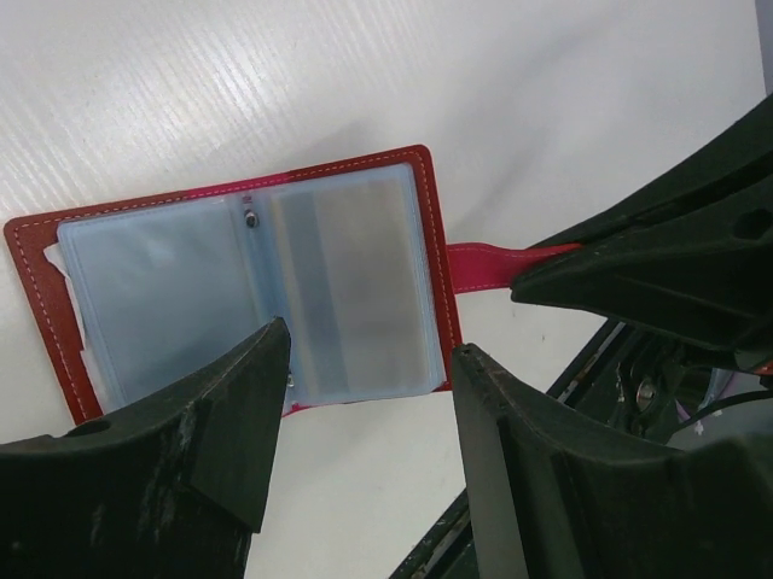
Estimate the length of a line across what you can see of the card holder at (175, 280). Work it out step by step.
Real span ≈ 12.6 cm
Edge pixels: (85, 334), (430, 275)
Span in pixels = √((430 - 85)² + (334 - 275)²) = 350 px
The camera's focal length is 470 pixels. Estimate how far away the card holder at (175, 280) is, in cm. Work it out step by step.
Depth = focal length · real span / span in pixels = 470 · 12.6 / 350 = 16.9 cm
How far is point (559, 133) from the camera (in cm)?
30.9
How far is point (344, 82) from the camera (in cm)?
21.6
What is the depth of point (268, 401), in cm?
12.7
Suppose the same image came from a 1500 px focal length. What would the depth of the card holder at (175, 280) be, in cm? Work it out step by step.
Depth = focal length · real span / span in pixels = 1500 · 12.6 / 350 = 54.0 cm
